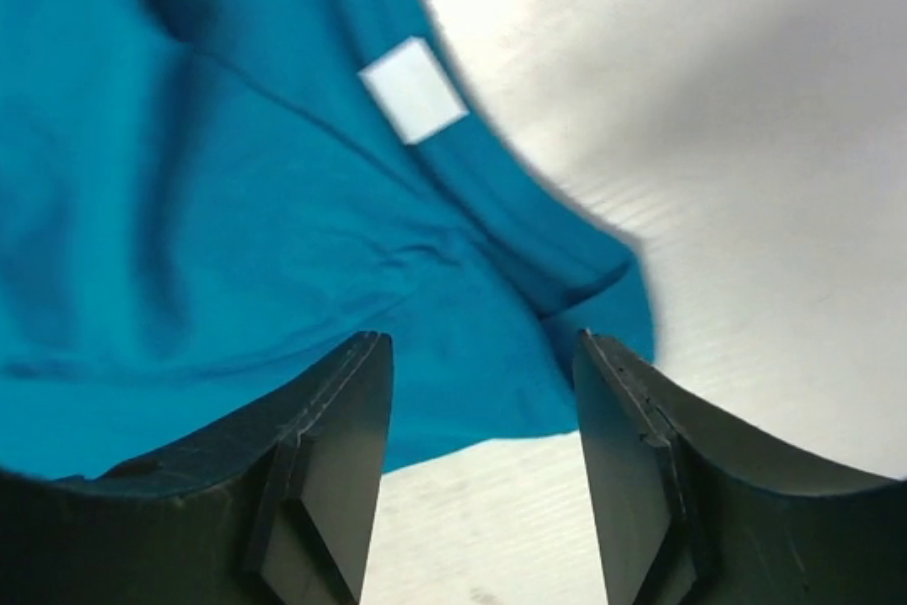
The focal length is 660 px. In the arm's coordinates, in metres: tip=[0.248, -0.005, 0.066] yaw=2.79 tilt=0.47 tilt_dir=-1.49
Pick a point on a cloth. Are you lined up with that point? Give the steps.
Cloth: at (190, 202)
Where the gripper would land: (515, 229)
Error right in the image ≈ -0.112 m
Error up in the image ≈ 0.000 m
Image right, in the arm's axes = (cos(yaw), sin(yaw)) = (cos(2.79), sin(2.79)) = (-0.939, 0.344)
Image up, in the arm's axes = (-sin(yaw), cos(yaw)) = (-0.344, -0.939)
Move = error right * image right + error up * image up = -0.112 * (-0.939, 0.344) + 0.000 * (-0.344, -0.939) = (0.105, -0.039) m
Goal = tip + move = (0.248, -0.005) + (0.105, -0.039) = (0.353, -0.044) m
Length of the move = sqrt(0.105^2 + (-0.039)^2) = 0.112 m
Lined up (within 0.02 m)? 0.112 >= 0.02, so no
